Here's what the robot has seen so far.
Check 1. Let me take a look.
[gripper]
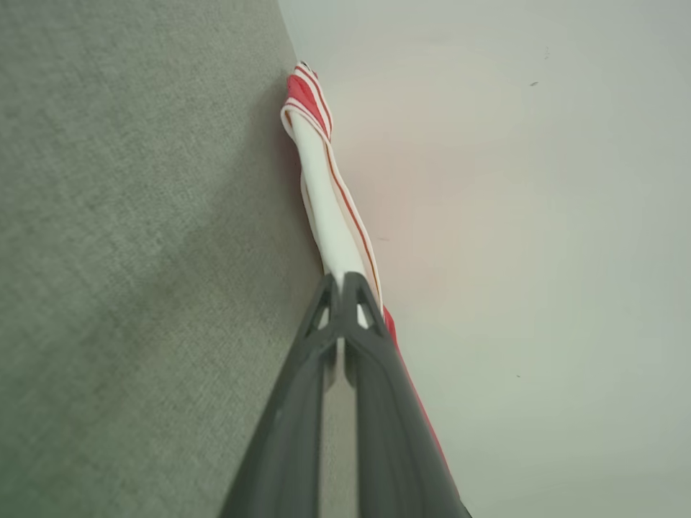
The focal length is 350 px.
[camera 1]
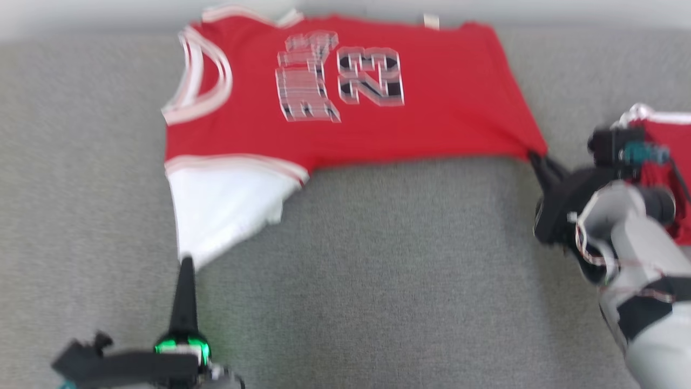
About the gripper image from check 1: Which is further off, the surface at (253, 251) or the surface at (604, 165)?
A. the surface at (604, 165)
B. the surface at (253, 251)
A
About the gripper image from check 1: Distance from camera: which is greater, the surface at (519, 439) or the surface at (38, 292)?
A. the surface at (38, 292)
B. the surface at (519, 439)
B
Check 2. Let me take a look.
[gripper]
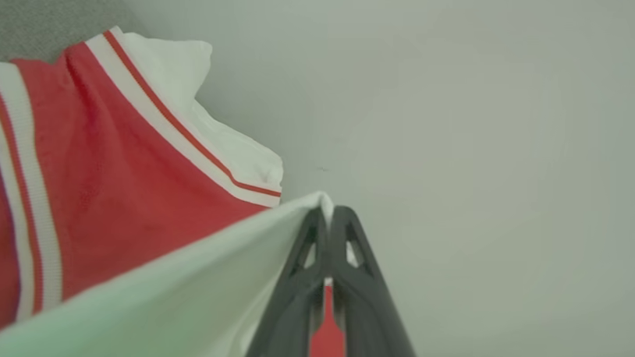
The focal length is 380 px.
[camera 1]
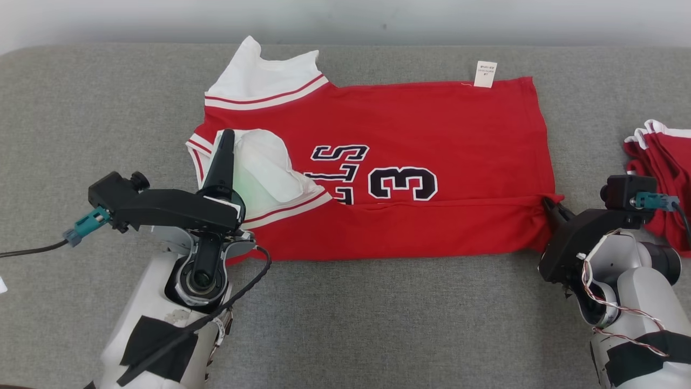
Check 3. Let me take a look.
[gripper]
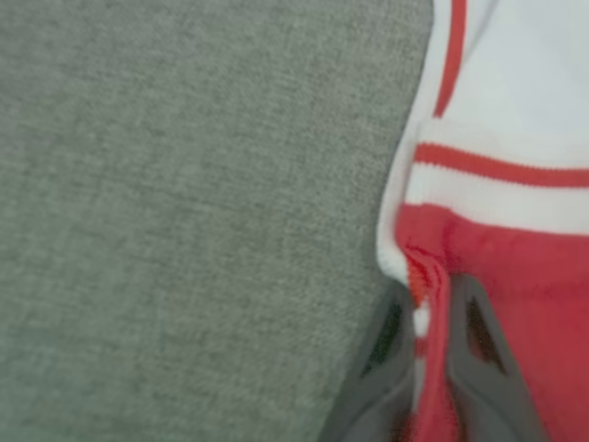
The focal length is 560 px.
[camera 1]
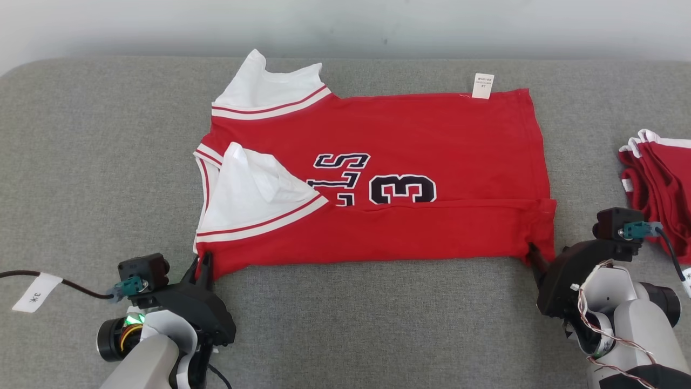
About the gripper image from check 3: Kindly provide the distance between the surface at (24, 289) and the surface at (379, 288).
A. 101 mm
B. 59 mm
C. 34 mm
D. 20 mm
B
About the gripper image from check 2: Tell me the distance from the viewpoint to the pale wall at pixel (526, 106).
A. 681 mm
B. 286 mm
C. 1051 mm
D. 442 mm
D
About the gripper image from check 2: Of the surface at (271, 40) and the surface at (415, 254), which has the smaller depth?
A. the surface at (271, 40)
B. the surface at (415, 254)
A
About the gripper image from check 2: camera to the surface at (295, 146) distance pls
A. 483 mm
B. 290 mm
A
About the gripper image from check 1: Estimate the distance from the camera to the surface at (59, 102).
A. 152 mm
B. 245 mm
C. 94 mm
C
